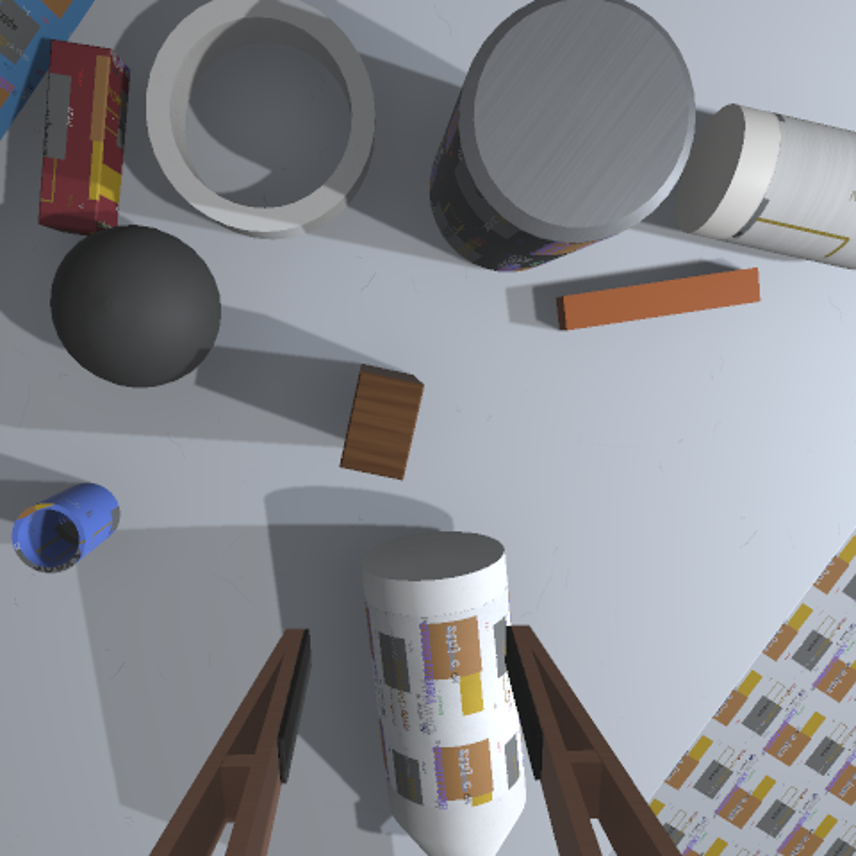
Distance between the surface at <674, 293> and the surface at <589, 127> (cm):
13.0 cm
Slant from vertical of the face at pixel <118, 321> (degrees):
79°
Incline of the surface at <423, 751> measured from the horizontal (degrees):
26°
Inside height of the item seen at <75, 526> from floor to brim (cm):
3.7 cm
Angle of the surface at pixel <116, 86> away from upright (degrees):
1°
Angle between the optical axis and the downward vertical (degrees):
9°
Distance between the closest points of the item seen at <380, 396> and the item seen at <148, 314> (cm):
6.2 cm
